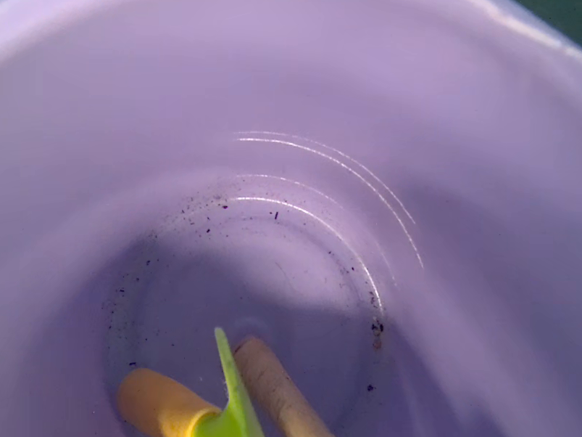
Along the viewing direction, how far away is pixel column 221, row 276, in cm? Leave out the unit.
26.0
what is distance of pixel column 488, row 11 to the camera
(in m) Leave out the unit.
0.102
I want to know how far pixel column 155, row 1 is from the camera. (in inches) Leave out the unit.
4.0
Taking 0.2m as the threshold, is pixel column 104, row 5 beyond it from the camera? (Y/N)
N
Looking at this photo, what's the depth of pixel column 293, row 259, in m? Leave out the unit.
0.265
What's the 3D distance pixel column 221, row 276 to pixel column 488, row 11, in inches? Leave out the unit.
7.4
